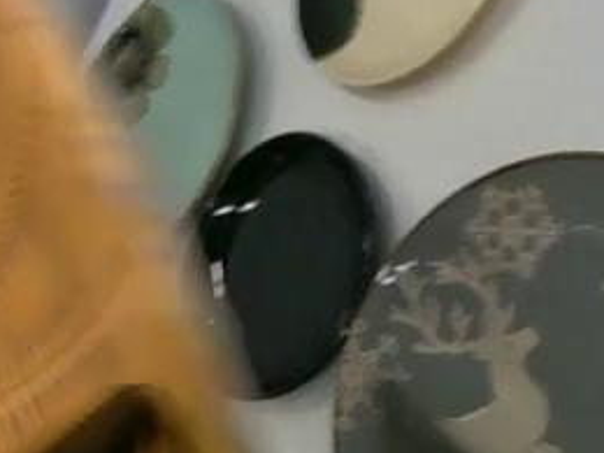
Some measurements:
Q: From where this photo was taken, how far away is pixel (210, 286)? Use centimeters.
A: 54.4 cm
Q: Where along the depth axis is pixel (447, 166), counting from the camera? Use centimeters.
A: 45.1 cm
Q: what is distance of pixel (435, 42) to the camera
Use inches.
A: 18.6 in
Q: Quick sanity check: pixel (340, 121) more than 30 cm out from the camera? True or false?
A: True
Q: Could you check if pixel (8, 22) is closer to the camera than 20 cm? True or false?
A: True
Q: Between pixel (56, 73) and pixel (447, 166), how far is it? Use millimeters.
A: 335 mm
